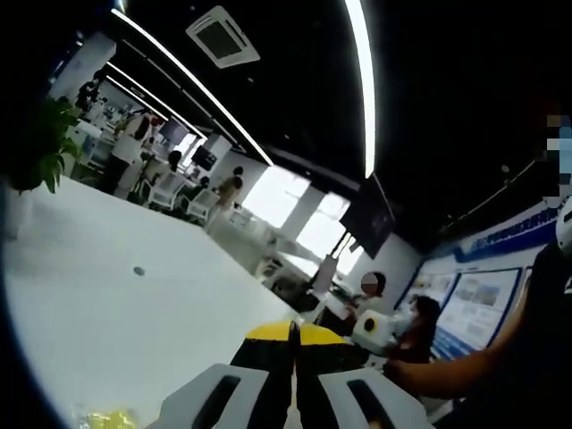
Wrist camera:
Question: If I'm looking through this camera, how far away is the point at x=395, y=284?
Answer: 3.97 m

Question: Relative to the point at x=334, y=113, how far back does the point at x=326, y=183 sit?
Answer: 2.72 m

Question: Work out how far the point at x=362, y=197 is from the camera's viewpoint.
Answer: 0.94 m

